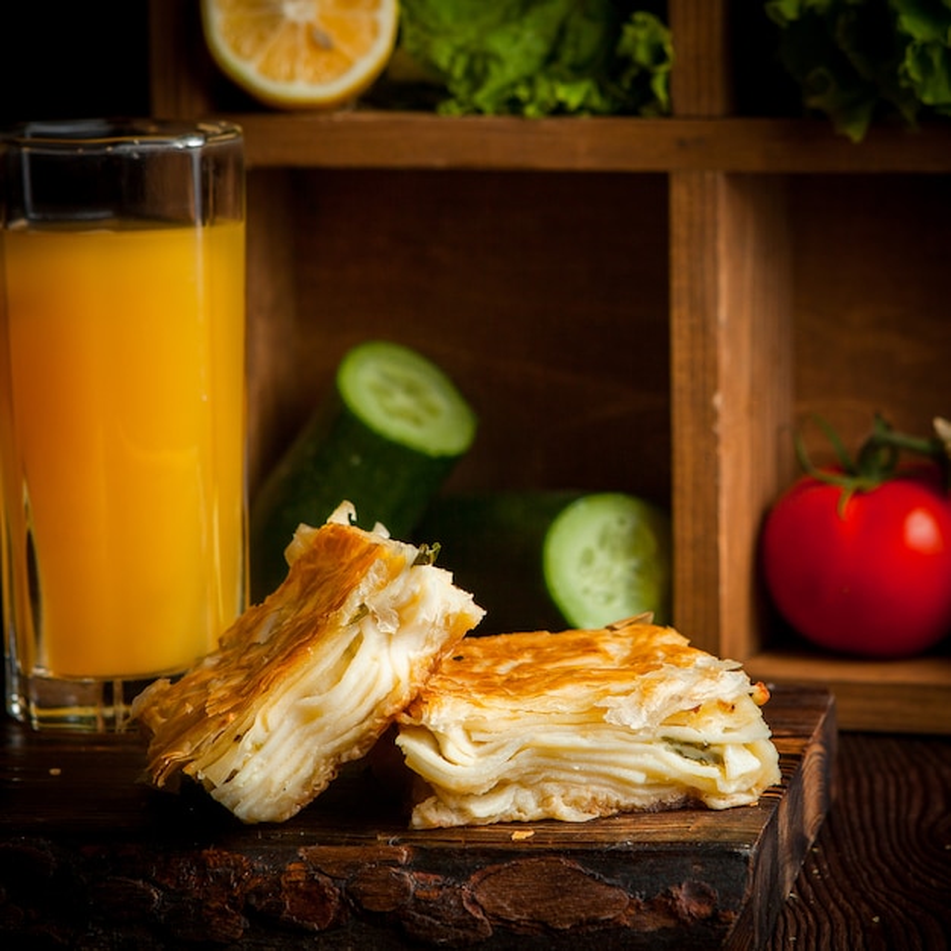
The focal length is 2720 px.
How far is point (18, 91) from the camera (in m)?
0.959
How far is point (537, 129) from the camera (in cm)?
84.9
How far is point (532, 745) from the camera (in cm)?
68.4
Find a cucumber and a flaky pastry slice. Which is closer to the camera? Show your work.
Cucumber: pixel (553, 555), depth: about 86.5 cm
Flaky pastry slice: pixel (585, 728), depth: about 68.6 cm
Comparison: 68.6 < 86.5
Answer: flaky pastry slice
